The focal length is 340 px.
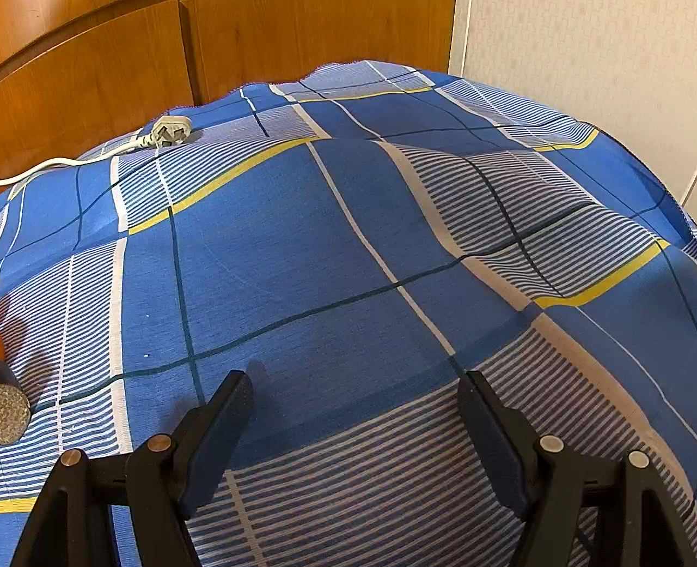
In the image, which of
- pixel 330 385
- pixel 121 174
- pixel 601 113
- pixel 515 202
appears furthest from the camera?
pixel 601 113

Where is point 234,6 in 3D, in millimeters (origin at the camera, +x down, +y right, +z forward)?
(-323, -135, 275)

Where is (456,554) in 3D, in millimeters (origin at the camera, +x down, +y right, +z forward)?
(86, 34, 76)

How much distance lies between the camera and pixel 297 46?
1.144 ft

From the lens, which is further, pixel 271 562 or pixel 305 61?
pixel 305 61

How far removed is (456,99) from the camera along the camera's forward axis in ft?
1.081

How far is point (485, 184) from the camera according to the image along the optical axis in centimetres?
17.0

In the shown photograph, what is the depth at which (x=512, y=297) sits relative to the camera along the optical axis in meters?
0.139

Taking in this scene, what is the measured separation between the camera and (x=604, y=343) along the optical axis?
109mm

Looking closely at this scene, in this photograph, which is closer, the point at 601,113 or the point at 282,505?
the point at 282,505

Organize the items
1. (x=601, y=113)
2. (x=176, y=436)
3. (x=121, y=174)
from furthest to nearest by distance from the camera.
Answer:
(x=601, y=113) → (x=121, y=174) → (x=176, y=436)

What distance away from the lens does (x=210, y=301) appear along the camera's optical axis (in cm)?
14.6

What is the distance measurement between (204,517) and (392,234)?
155 millimetres

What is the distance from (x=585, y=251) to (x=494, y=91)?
0.286 m

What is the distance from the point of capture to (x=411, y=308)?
0.469 feet

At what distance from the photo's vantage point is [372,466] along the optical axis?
99mm

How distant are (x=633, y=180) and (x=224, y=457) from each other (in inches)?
15.29

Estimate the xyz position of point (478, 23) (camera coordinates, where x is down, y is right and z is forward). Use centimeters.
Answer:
(-40.1, 19.8, 37.1)

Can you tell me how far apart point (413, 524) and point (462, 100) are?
392mm

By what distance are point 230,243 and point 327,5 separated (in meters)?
0.370

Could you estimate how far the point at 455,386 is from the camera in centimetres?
11.8

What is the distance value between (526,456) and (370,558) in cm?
5.8

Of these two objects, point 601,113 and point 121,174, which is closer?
point 121,174
